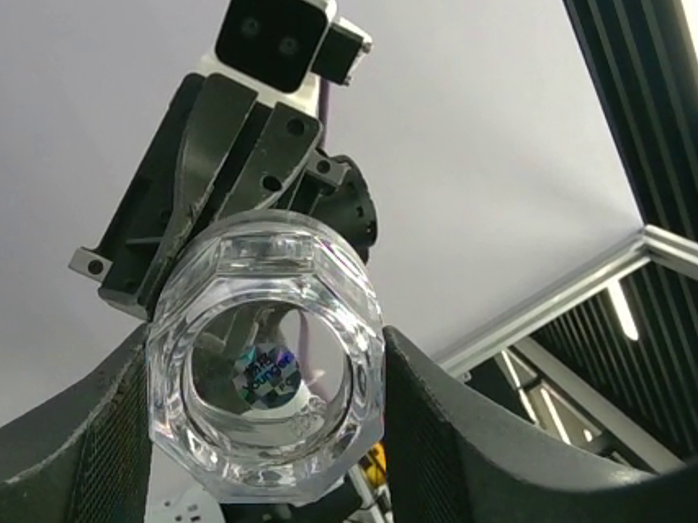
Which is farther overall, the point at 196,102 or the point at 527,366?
the point at 527,366

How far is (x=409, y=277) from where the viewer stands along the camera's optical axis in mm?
857

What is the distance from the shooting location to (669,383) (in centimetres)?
434.8

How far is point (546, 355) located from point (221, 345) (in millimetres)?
5829

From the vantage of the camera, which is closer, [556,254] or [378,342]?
[378,342]

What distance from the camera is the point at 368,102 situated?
0.762 metres

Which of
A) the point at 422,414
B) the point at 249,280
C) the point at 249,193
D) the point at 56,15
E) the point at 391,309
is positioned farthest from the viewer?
the point at 391,309

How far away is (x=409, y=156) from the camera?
2.625ft

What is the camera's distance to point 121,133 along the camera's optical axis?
69.2 centimetres

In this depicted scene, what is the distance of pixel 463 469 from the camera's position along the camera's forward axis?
83mm

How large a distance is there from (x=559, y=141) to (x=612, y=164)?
0.299ft

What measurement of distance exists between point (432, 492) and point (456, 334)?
82.7 centimetres

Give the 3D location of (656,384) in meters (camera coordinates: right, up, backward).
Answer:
(2.038, -0.825, -4.479)

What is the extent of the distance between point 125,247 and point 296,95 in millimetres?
104

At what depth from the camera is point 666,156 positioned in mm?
3001

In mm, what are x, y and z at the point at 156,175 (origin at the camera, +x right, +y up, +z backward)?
(-76, 34, -248)

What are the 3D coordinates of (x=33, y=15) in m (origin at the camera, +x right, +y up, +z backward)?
(-0.325, 0.255, -0.630)

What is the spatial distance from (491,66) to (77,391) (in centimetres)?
76.8

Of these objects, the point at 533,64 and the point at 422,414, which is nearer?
the point at 422,414

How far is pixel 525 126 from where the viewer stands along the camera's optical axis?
2.734 ft

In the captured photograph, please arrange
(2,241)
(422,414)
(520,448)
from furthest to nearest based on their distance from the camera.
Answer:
(2,241) → (422,414) → (520,448)

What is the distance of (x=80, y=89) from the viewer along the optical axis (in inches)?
26.21

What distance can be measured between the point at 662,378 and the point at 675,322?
64.9 cm
